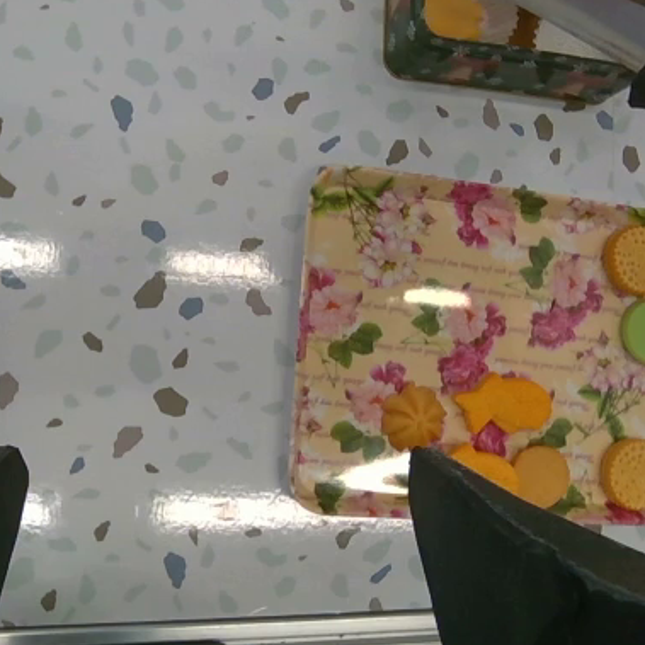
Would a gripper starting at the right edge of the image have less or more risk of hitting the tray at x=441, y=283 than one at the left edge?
more
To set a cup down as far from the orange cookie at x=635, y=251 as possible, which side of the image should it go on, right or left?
left
